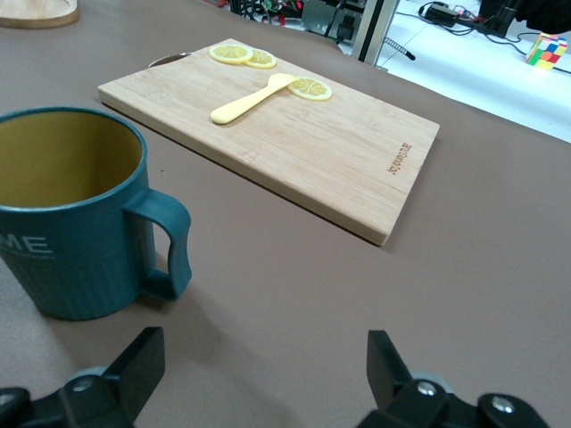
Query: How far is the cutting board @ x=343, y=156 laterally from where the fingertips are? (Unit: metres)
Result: 0.066 m to the right
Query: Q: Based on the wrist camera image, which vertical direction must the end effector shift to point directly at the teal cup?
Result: Up
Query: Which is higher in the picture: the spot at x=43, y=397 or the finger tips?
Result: The finger tips
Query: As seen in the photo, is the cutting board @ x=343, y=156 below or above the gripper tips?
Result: Above
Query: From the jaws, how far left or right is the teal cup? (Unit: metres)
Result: 0.077 m to the left
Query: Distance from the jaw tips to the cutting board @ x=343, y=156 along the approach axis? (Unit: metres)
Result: 0.196 m
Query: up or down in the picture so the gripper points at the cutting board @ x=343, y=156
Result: Up
